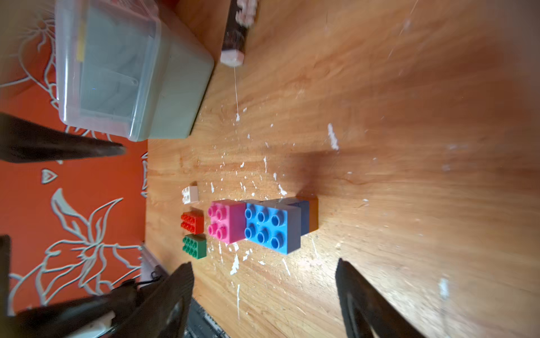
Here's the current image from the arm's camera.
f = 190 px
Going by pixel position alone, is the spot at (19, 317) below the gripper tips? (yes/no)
Yes.
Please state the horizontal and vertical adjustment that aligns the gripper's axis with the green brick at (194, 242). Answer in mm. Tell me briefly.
Go 145 mm left and 214 mm down.
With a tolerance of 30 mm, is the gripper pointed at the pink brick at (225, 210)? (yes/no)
no
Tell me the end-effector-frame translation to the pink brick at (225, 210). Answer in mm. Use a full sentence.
Move the gripper 36 mm left, 22 mm down and 71 mm forward.
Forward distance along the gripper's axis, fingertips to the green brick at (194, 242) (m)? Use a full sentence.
The remaining forward travel before the fingers are even with the green brick at (194, 242) is 0.213 m.
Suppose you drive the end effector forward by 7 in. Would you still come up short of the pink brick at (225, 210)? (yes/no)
no
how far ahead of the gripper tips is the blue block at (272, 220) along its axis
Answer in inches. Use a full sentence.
The forward offset of the blue block at (272, 220) from the gripper's fingertips along the approach axis is 2.1 in.
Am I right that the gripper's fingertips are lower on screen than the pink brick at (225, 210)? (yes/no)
Yes.
